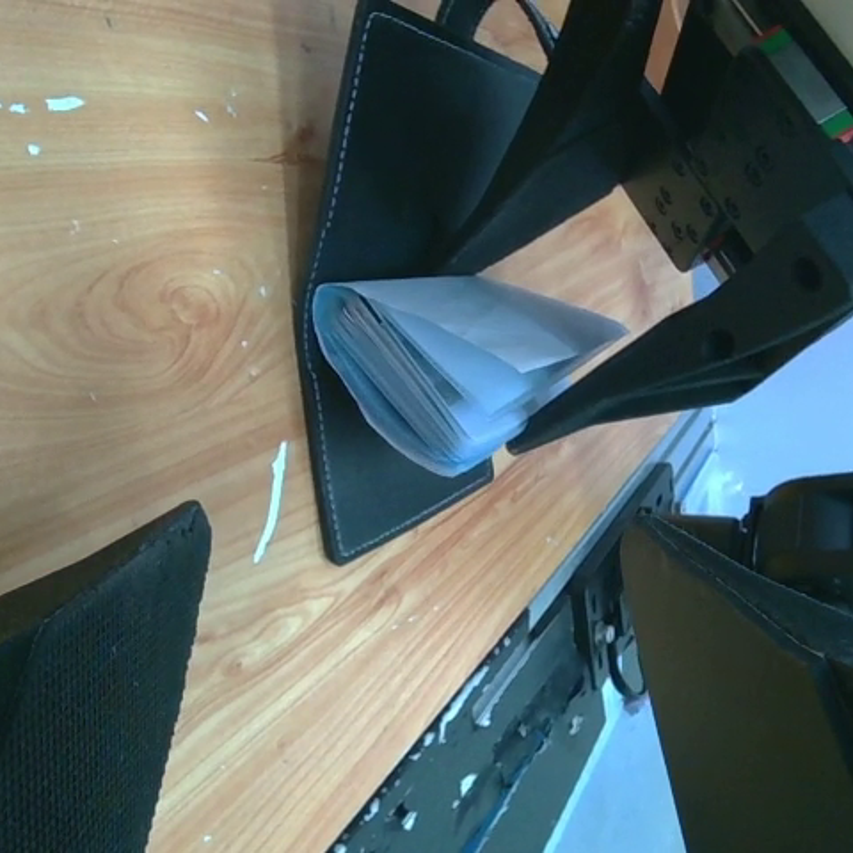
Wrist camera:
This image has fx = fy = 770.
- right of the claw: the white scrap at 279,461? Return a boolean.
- False
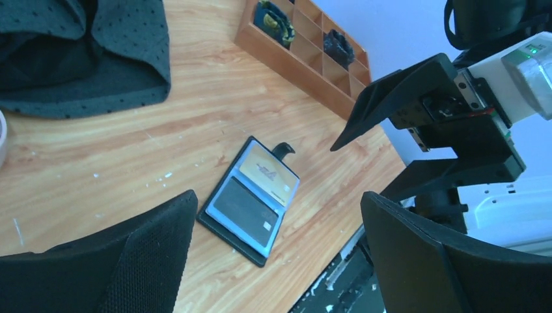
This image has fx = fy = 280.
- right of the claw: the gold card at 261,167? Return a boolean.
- False
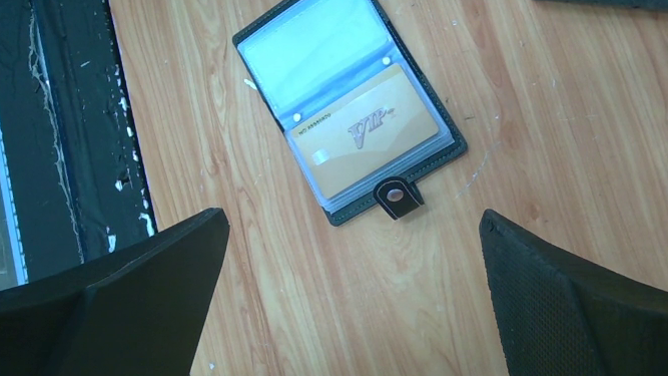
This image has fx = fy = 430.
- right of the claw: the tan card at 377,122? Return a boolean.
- True
